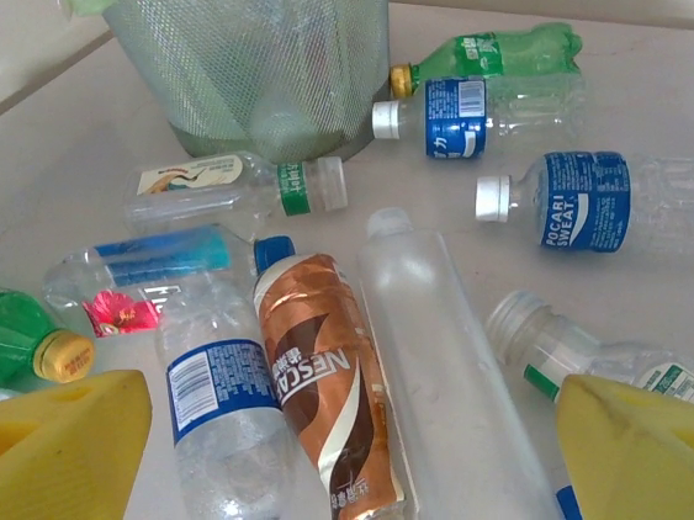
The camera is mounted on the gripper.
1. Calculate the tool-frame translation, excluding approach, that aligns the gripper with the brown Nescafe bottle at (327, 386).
To center the brown Nescafe bottle at (327, 386) on the tool axis, the gripper moves 1.2cm to the left and 10.5cm down.
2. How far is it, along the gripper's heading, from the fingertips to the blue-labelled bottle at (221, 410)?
Only counting the approach direction, the blue-labelled bottle at (221, 410) is forward of the fingertip plane by 9.9cm.
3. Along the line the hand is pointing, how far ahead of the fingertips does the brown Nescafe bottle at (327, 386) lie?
The fingertips would come level with the brown Nescafe bottle at (327, 386) after a forward move of 10.7cm.
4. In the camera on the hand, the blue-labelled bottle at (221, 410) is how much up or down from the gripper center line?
The gripper-frame vertical offset from the gripper line to the blue-labelled bottle at (221, 410) comes out to 11.5cm down.
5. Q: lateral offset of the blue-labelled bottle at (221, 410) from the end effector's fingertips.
To be in line with the blue-labelled bottle at (221, 410), the fingertips should slide 6.4cm to the left.
